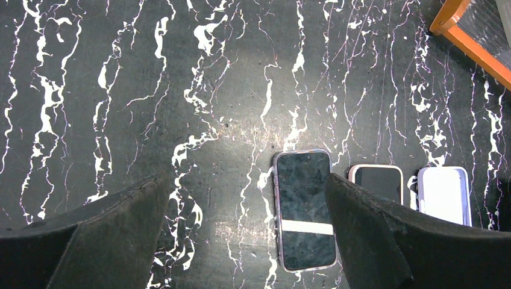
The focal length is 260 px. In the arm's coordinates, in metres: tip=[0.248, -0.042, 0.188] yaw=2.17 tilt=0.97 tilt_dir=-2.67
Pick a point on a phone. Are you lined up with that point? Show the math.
Phone: pixel (302, 167)
Spot straight below the gripper: (222, 172)
Offset right in the image ≈ 0.099 m
Offset up in the image ≈ 0.006 m
Image right, in the arm's axes = (cos(yaw), sin(yaw)) = (cos(2.17), sin(2.17)) = (-0.564, 0.826)
Image up, in the arm's axes = (-sin(yaw), cos(yaw)) = (-0.826, -0.564)
Move = offset right · image right + offset up · image up = 0.099 · (-0.564, 0.826) + 0.006 · (-0.826, -0.564) = (-0.061, 0.078) m
Target = tip + move = (0.248, -0.042) + (-0.061, 0.078) = (0.187, 0.036) m
Length of the move = √((-0.061)² + 0.078²) = 0.099 m
Lined up (within 0.02 m)? 0.099 ≥ 0.02, so no
